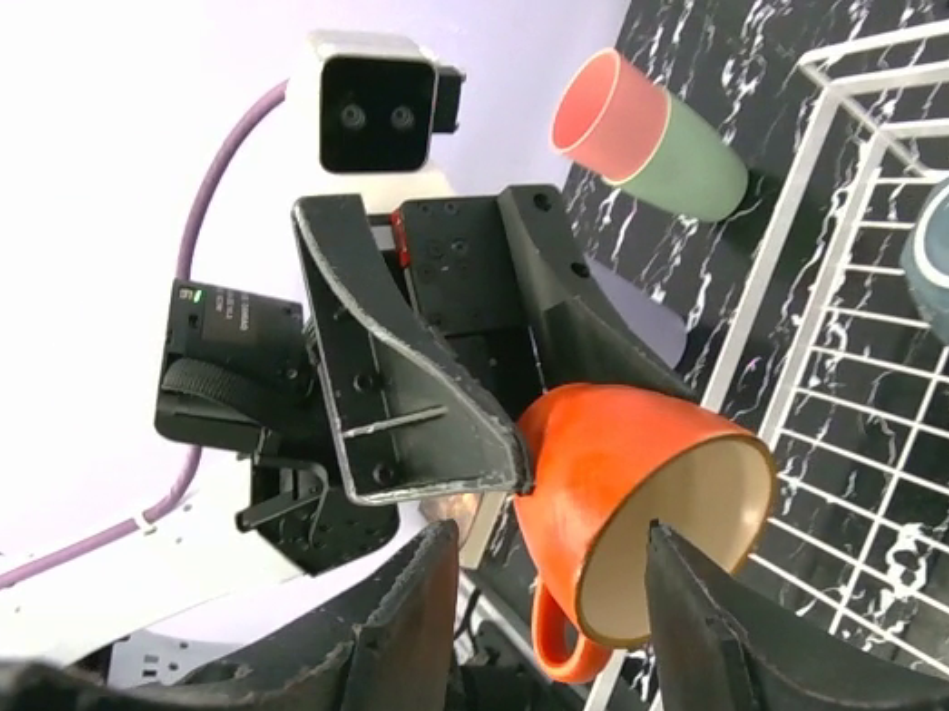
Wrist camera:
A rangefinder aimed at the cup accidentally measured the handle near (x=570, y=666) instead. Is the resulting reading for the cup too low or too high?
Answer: Too low
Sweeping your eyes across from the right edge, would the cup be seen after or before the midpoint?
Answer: Before
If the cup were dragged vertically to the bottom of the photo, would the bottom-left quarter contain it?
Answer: No
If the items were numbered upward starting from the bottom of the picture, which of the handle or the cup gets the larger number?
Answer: The cup
